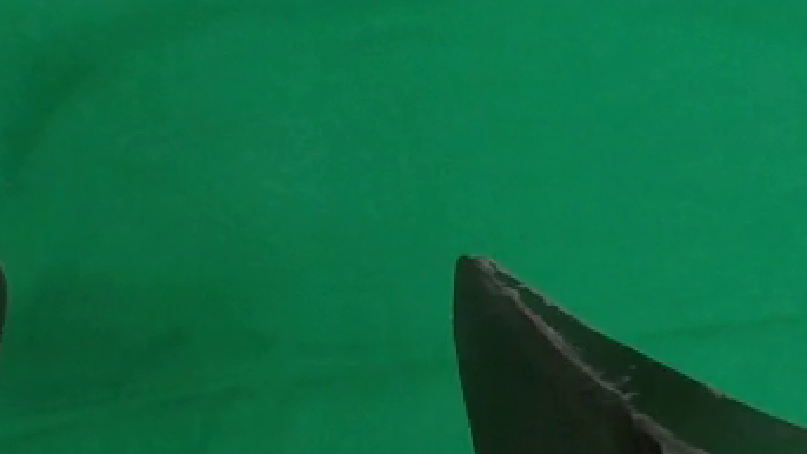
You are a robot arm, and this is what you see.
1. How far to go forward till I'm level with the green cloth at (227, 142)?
About 2.8 in, forward only.
